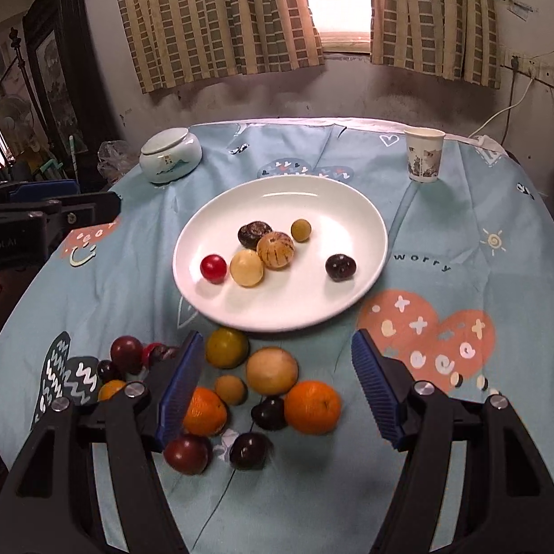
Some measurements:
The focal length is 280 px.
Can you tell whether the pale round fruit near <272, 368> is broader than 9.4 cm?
No
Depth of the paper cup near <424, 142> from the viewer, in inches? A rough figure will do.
14 in
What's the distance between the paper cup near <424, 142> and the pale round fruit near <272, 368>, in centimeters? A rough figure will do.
38 cm
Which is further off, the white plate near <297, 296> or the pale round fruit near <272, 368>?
The white plate
